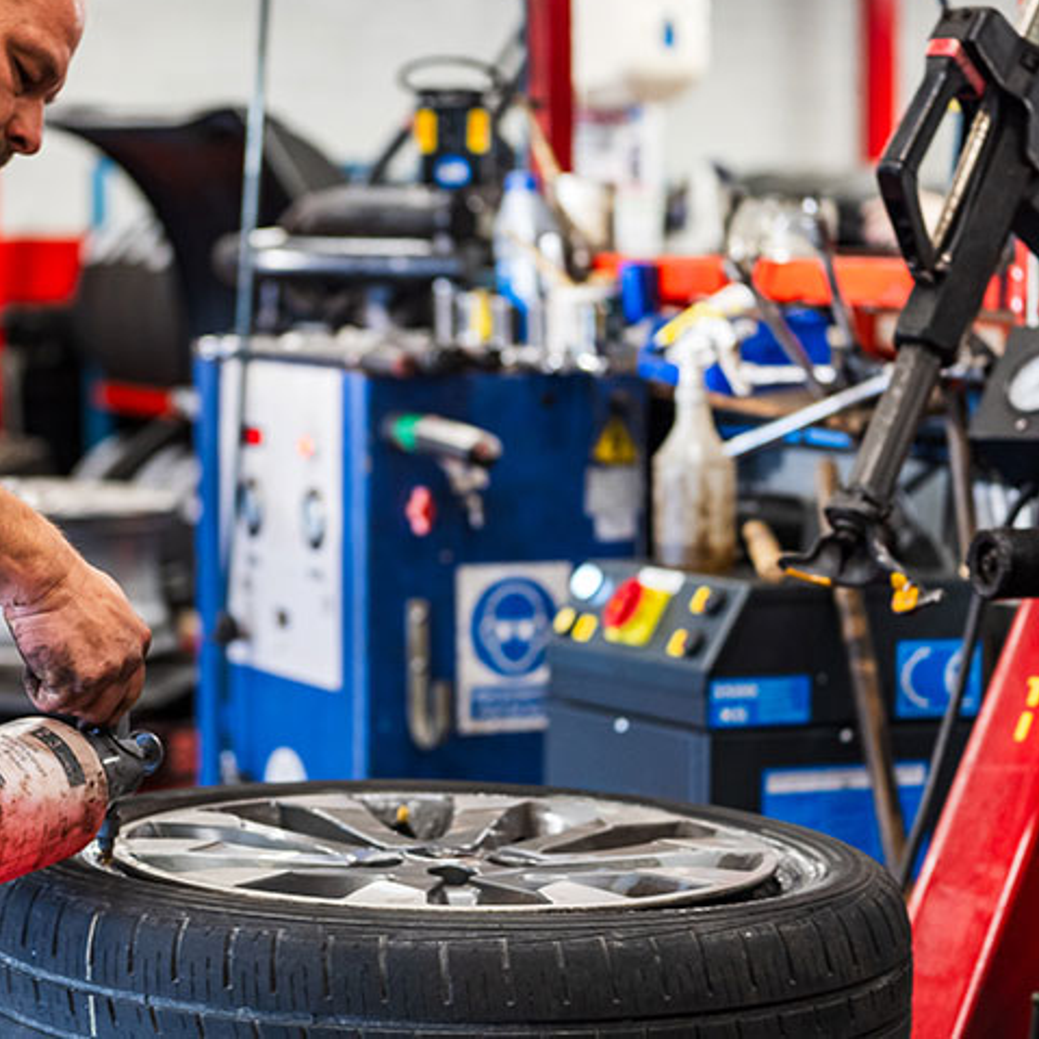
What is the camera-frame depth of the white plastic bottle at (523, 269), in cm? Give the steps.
Edges: (520, 168), (535, 346)
Actual size parallel to the image plane ≈ 32.5 cm
Size in the image = √((535 - 520)² + (346 - 168)²) = 179 px
Focal length ≈ 2290 px
Distance = focal length × actual size / size in the image = 2290 × 32.5 / 179 = 415.8 cm
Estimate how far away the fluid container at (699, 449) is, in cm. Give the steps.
Edges: (691, 352), (695, 572)
Actual size parallel to the image plane ≈ 30.4 cm
Size in the image = √((695 - 691)² + (572 - 352)²) = 220 px
Distance = focal length × actual size / size in the image = 2290 × 30.4 / 220 = 316.4 cm
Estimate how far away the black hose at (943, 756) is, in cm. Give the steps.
Edges: (984, 597), (903, 890)
Actual size parallel to the image plane ≈ 33.8 cm
Size in the image = √((984 - 903)² + (890 - 597)²) = 304 px
Distance = focal length × actual size / size in the image = 2290 × 33.8 / 304 = 254.6 cm
